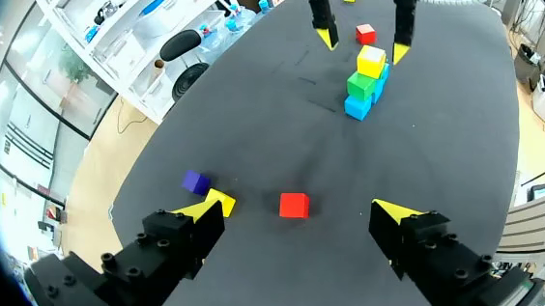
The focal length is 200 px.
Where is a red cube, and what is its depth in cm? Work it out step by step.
Location: (293, 203)
Opposite edges: (280, 205), (308, 205)
Span in the image = 308 - 280 = 28 px
Physical span ≈ 3.4 cm
Depth = focal length · physical span / span in the image = 200 · 3.4 / 28 = 24.3 cm
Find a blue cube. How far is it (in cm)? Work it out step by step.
Location: (356, 108)
Opposite edges: (344, 107), (369, 109)
Span in the image = √((369 - 344)² + (109 - 107)²) = 25 px
Physical span ≈ 3.7 cm
Depth = focal length · physical span / span in the image = 200 · 3.7 / 25 = 29.6 cm
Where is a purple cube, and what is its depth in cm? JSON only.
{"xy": [194, 181], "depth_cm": 27.9}
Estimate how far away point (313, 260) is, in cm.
21.9
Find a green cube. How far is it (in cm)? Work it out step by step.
Location: (359, 85)
Opposite edges: (346, 81), (372, 91)
Span in the image = √((372 - 346)² + (91 - 81)²) = 28 px
Physical span ≈ 3.7 cm
Depth = focal length · physical span / span in the image = 200 · 3.7 / 28 = 26.4 cm
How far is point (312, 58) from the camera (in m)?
0.39
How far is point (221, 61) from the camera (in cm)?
45.5
